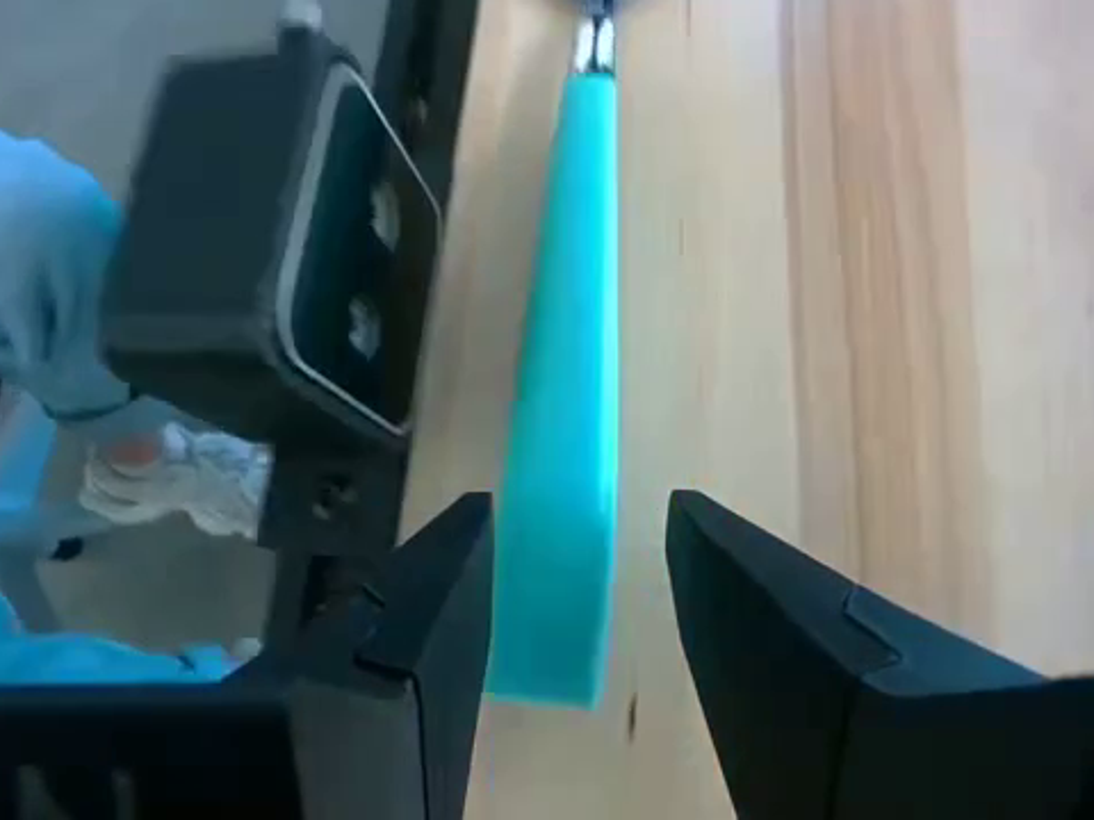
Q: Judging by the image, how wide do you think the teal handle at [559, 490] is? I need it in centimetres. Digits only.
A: 1.6
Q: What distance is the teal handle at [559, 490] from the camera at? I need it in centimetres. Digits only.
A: 11.3
